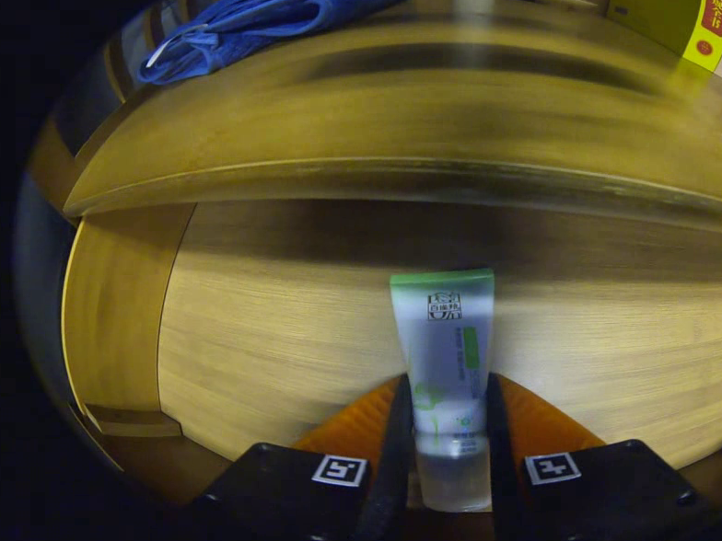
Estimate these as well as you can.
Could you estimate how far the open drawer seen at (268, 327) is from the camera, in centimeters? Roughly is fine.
20 cm.

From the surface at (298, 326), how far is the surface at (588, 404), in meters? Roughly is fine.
0.19 m.

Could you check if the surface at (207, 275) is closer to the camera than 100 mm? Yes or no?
No.

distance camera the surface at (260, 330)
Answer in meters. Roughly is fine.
0.20 m.

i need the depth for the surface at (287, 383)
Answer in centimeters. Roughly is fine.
19 cm.

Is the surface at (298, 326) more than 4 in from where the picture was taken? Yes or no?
Yes.

